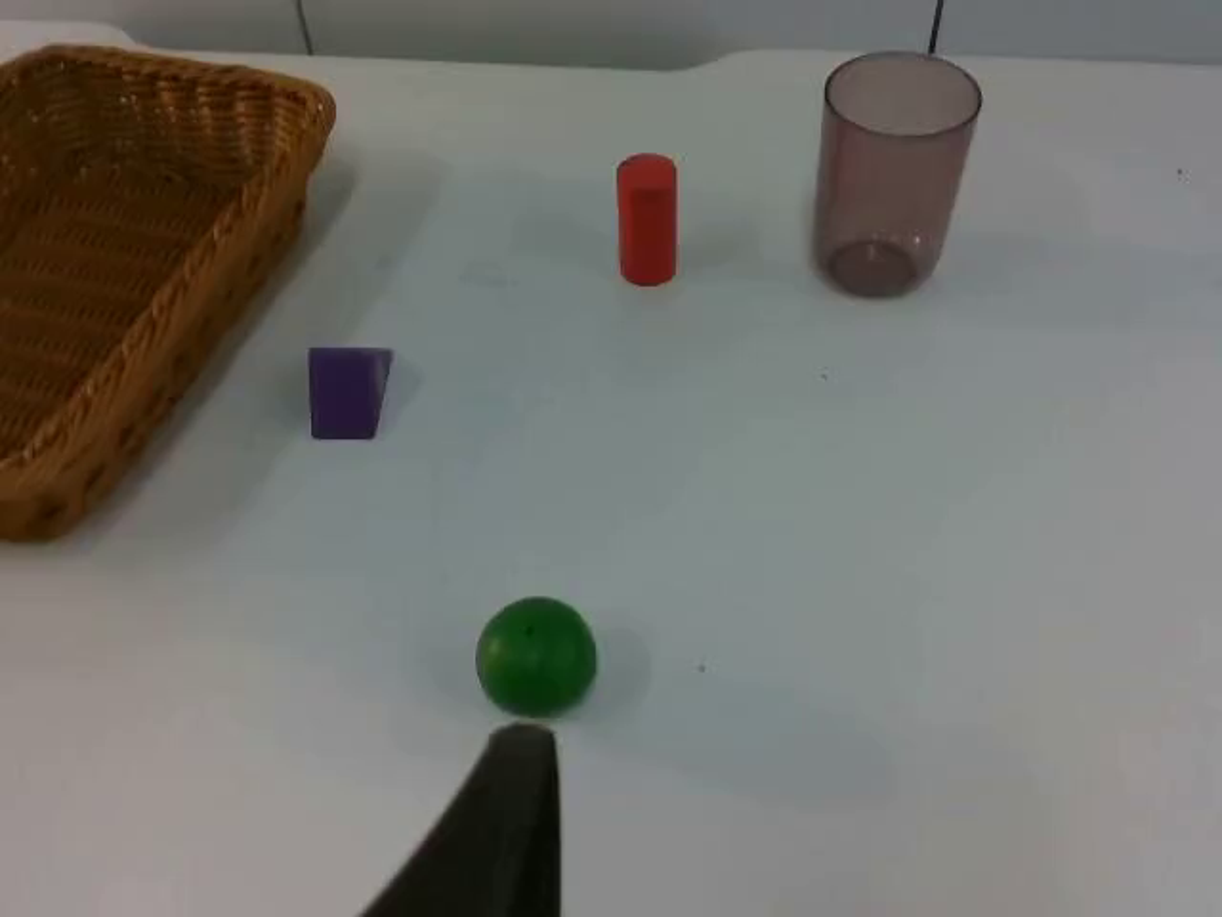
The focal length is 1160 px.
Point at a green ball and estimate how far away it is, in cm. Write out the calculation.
Pixel: (537, 656)
Edge pixels: (476, 658), (598, 658)
Apparent size = 598 - 476 = 122 px
Real size: about 4.4 cm
Depth = focal length * real size / apparent size = 1160 * 4.4 / 122 = 41.8 cm
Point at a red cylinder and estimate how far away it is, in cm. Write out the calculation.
Pixel: (648, 218)
Edge pixels: (648, 153), (648, 285)
Apparent size = 285 - 153 = 132 px
Real size: about 6.4 cm
Depth = focal length * real size / apparent size = 1160 * 6.4 / 132 = 56.2 cm
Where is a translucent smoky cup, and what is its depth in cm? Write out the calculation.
Pixel: (896, 172)
Edge pixels: (886, 298), (906, 52)
Apparent size = sqrt((906 - 886)^2 + (298 - 52)^2) = 247 px
Real size: about 11.3 cm
Depth = focal length * real size / apparent size = 1160 * 11.3 / 247 = 53.1 cm
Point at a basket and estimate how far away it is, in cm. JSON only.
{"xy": [134, 268], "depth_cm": 60.1}
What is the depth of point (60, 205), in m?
0.637
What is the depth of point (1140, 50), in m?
0.710
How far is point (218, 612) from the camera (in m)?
0.474
